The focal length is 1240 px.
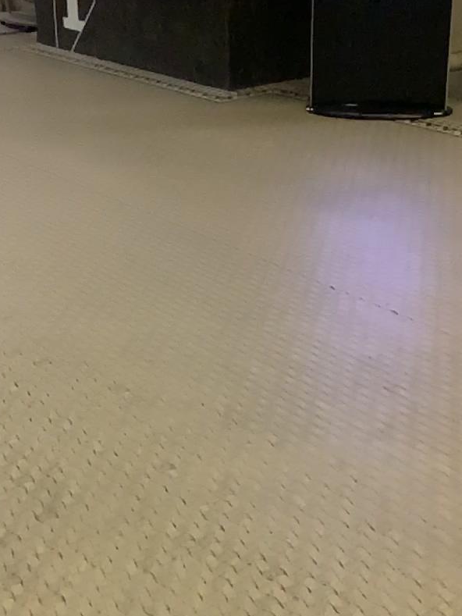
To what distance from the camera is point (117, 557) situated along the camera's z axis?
2695mm

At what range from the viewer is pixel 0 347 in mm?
3839

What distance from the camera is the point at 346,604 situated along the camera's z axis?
2522mm

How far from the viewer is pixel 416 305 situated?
4.15 metres

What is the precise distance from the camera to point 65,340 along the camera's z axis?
3877 mm

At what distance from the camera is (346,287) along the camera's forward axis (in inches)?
169

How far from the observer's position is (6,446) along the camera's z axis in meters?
3.21

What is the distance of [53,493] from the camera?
2.97m

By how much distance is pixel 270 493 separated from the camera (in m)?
2.96
